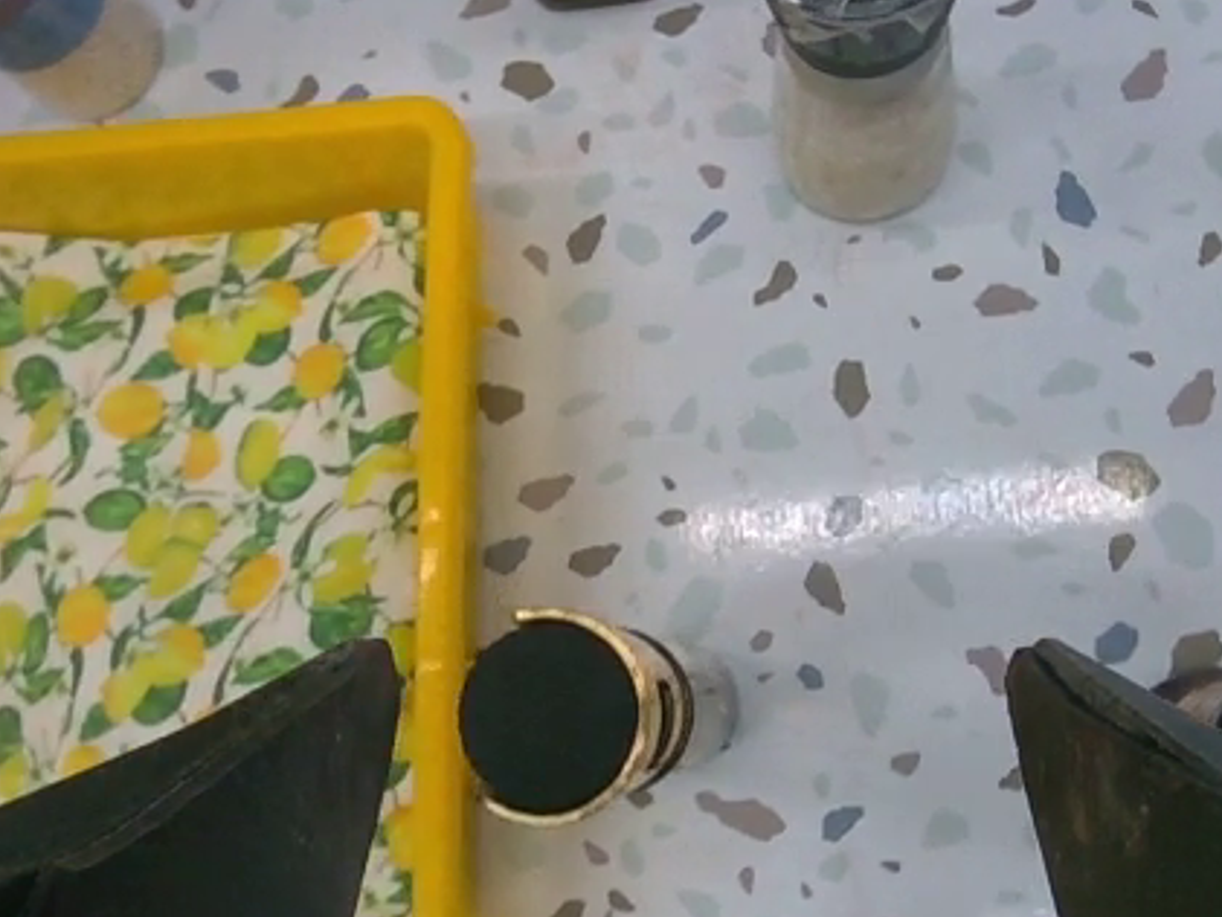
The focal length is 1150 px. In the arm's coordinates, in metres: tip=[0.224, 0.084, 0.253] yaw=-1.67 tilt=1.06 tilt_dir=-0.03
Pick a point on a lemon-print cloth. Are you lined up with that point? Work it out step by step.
Lemon-print cloth: at (280, 442)
Spot straight below the gripper: (794, 715)
Gap right in the image ≈ -0.175 m
Gap up in the image ≈ 0.092 m
Image right, in the arm's axes = (cos(yaw), sin(yaw)) = (cos(-1.67), sin(-1.67)) = (-0.099, -0.995)
Image up, in the arm's axes = (-sin(yaw), cos(yaw)) = (0.995, -0.099)
Move = gap right × image right + gap up × image up = -0.175 × (-0.099, -0.995) + 0.092 × (0.995, -0.099) = (0.109, 0.165) m
Goal = tip + move = (0.224, 0.084) + (0.109, 0.165) = (0.333, 0.249) m
Length of the move = √(0.109² + 0.165²) = 0.198 m
Lined up (within 0.02 m)? 0.198 ≥ 0.02, so no
